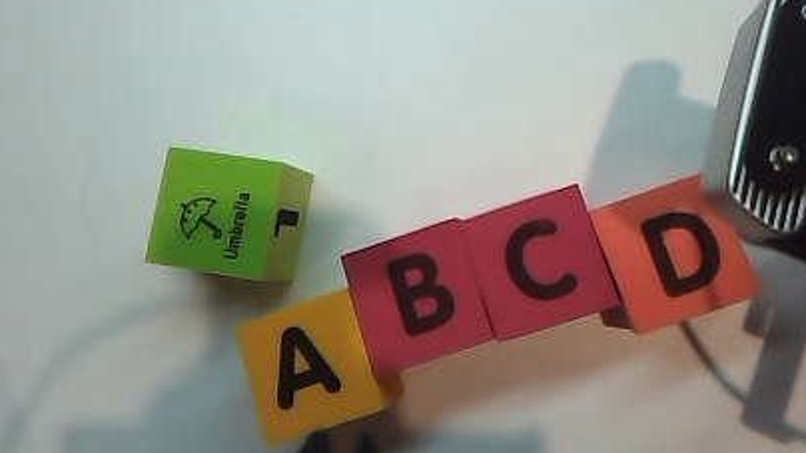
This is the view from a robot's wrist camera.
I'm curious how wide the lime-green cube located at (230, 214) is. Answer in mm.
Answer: 67
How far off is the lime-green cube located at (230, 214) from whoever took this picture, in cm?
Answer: 38.2
